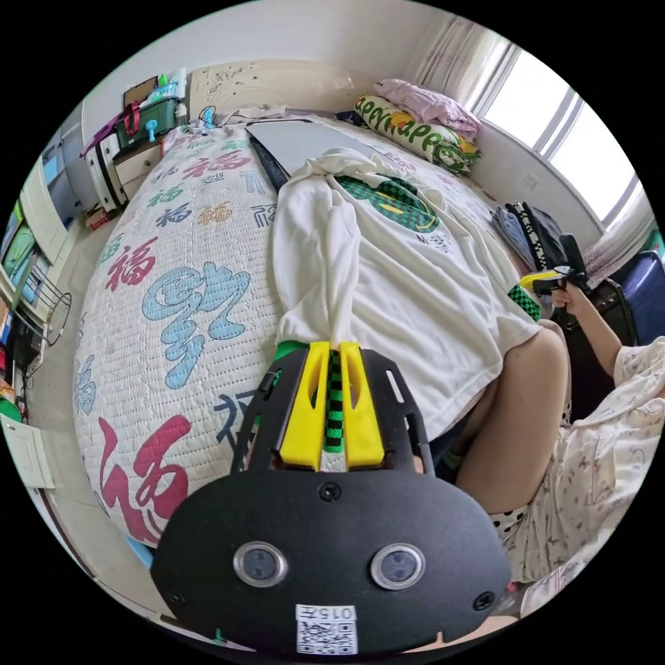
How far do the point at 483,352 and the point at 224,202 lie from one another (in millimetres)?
854

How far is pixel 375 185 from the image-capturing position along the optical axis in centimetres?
60.4

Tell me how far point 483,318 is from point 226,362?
63.0cm

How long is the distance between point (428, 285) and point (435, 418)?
31.3 cm

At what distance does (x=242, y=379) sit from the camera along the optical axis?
300mm

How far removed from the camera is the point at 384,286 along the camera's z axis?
410mm

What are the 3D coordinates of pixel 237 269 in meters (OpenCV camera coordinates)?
(-0.219, -0.156, 0.390)

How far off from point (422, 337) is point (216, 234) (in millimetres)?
565

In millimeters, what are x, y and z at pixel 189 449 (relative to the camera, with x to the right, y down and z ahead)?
(-226, 172, 222)

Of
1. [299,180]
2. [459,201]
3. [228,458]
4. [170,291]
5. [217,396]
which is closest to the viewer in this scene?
[228,458]

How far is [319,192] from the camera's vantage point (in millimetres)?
513

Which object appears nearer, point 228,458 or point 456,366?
point 228,458

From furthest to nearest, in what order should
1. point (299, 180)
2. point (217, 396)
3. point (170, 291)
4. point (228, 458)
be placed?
point (299, 180) > point (170, 291) > point (217, 396) > point (228, 458)

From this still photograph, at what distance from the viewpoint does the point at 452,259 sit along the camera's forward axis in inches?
20.23

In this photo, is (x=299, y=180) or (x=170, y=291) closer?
(x=170, y=291)

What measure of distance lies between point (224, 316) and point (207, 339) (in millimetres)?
55

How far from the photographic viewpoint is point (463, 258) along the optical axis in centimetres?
54.0

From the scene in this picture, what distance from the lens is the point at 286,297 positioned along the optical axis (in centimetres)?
38.6

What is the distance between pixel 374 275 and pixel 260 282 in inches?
9.90

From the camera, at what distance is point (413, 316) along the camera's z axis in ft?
1.299

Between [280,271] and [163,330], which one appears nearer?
[163,330]

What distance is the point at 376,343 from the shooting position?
351 mm

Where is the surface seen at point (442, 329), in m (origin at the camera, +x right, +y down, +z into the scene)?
(0.245, -0.022, 0.401)
